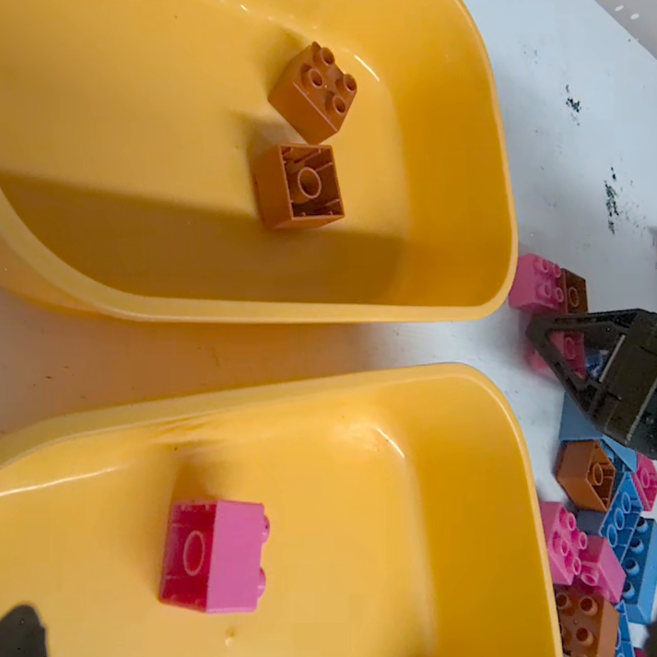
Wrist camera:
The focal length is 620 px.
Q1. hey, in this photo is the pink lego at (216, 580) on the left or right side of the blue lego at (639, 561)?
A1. left

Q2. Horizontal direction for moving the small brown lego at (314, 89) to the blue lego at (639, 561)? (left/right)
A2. right

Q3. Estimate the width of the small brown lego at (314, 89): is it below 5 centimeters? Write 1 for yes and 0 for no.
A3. 1

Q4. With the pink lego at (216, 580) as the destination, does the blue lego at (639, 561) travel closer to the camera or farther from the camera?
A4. closer

